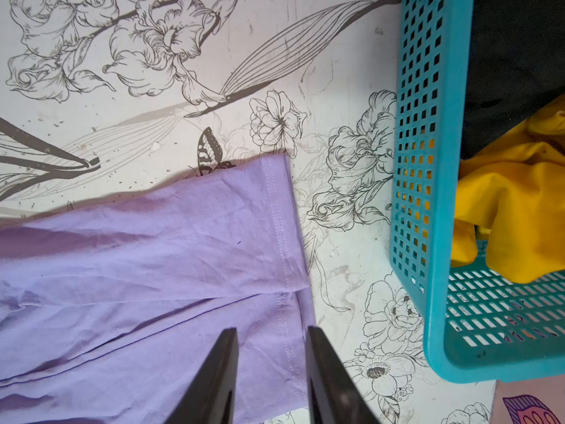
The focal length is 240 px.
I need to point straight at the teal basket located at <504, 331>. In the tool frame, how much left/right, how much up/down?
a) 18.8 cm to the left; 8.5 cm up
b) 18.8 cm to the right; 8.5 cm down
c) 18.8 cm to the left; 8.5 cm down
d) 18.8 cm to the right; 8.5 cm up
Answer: b) 18.8 cm to the right; 8.5 cm down
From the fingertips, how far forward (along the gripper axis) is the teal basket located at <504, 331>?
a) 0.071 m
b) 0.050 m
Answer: a) 0.071 m
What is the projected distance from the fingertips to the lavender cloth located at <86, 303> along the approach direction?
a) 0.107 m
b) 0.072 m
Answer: a) 0.107 m
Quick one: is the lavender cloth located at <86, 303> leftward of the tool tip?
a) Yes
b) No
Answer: a) Yes
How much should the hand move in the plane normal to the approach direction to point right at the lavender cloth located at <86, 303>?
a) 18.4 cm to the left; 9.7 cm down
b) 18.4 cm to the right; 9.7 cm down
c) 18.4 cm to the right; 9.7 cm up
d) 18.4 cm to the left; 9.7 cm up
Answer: a) 18.4 cm to the left; 9.7 cm down
